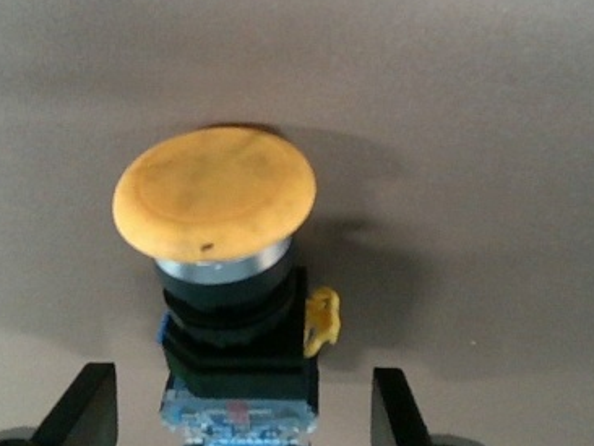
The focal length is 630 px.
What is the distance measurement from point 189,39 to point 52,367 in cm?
11.0

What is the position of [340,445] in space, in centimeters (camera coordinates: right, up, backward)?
(1.3, -6.7, -19.6)

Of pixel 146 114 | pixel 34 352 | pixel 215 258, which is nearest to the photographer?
pixel 215 258

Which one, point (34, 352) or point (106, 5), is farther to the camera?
point (34, 352)

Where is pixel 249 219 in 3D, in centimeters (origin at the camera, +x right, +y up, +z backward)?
(-0.8, 0.1, -11.0)

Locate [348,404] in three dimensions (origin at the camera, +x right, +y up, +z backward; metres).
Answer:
(0.015, -0.052, -0.185)

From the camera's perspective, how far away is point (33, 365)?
182 millimetres

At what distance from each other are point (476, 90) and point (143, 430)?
0.470 feet

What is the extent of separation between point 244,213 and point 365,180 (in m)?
0.038

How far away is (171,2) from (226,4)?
0.011 meters

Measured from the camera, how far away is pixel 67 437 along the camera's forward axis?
0.409 feet

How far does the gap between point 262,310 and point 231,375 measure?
0.053 ft

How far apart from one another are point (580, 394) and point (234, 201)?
0.397ft

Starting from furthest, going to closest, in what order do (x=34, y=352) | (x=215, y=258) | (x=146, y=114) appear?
1. (x=34, y=352)
2. (x=146, y=114)
3. (x=215, y=258)

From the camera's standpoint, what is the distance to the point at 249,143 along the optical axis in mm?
123

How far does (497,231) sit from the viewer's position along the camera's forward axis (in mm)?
144

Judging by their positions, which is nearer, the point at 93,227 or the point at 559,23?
the point at 559,23

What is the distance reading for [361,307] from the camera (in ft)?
0.529

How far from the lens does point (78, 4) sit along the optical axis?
0.117 meters

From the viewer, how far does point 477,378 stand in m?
0.175

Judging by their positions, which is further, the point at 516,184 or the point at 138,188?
the point at 516,184

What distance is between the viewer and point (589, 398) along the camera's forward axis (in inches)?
6.98

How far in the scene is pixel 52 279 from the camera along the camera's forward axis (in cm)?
16.1
